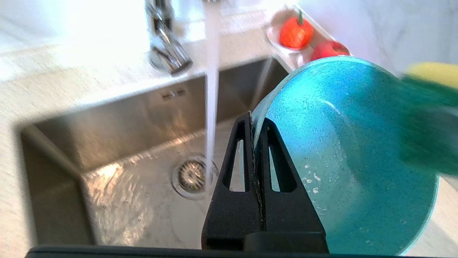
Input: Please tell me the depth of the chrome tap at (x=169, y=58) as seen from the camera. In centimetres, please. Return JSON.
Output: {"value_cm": 35.0}
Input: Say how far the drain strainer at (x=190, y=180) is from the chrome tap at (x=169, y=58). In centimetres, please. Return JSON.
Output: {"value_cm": 31.0}
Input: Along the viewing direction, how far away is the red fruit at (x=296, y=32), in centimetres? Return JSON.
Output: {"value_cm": 49.1}
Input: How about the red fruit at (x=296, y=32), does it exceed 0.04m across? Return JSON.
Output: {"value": true}
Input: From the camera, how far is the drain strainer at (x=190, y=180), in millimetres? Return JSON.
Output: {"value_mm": 563}
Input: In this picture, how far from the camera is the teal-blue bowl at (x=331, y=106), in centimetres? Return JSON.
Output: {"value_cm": 16.0}
